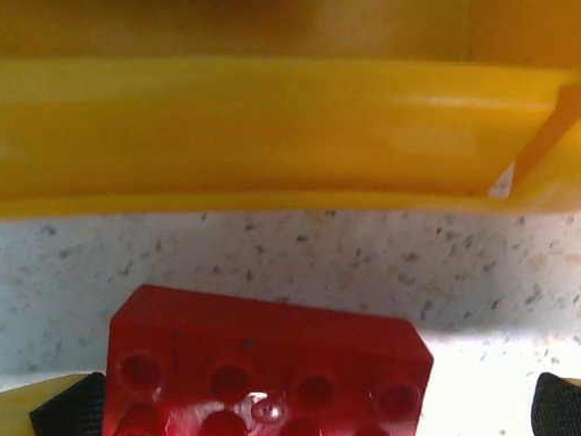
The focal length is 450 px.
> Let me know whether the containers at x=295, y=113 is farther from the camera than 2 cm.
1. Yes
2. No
1. Yes
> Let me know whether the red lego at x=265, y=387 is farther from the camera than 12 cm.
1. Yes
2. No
2. No
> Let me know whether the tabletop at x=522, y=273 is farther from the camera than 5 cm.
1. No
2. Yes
2. Yes
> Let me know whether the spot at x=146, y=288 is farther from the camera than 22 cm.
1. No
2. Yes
1. No
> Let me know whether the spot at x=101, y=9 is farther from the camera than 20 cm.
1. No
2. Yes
1. No
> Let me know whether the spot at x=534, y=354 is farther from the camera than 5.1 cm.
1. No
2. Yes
2. Yes
